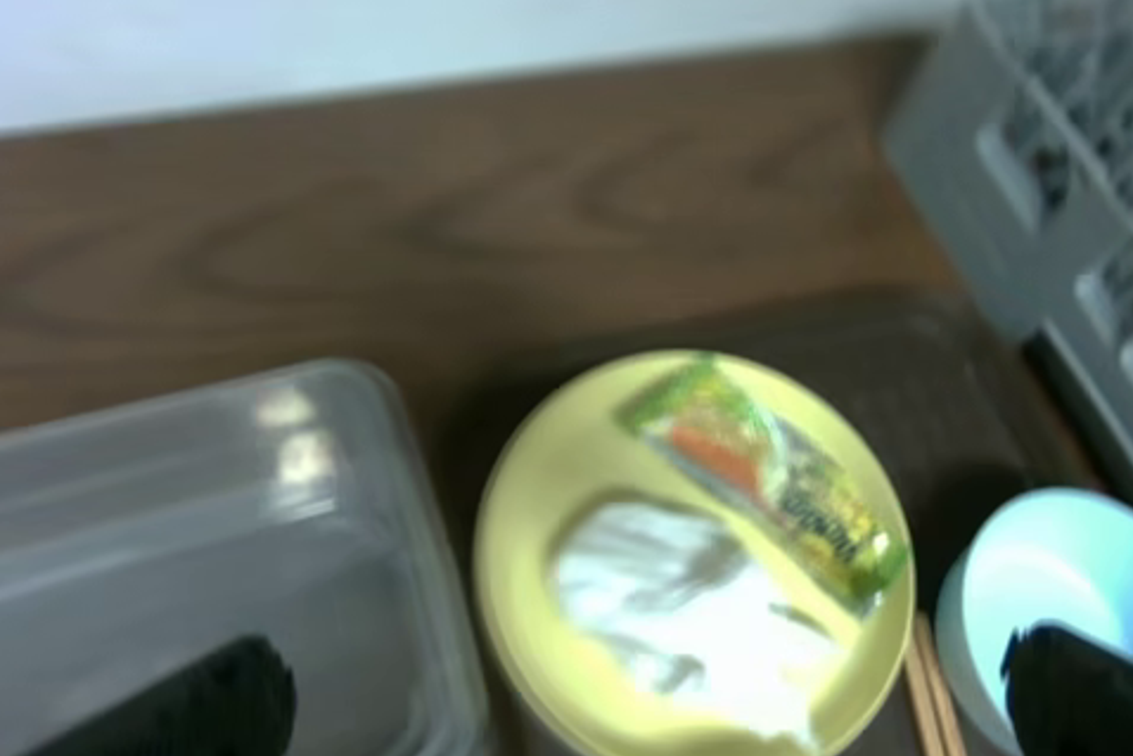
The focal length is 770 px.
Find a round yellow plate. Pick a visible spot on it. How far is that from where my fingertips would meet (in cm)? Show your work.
Where the fingertips would meet: pixel (633, 672), depth ≈ 9.5 cm
Round yellow plate: pixel (574, 460), depth ≈ 34.9 cm
Forward = object depth - fingertip depth = 34.9 - 9.5 = 25.4 cm
Right of the fingertips ≈ -2.9 cm
Down from the fingertips ≈ -0.6 cm
Distance = √(forward² + right² + down²) = √(25.4² + (-2.9)² + (-0.6)²) = 25.6 cm
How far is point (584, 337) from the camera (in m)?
0.389
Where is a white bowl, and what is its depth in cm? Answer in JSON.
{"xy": [1074, 565], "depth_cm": 35.4}
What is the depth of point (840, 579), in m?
0.332
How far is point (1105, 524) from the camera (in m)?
0.337
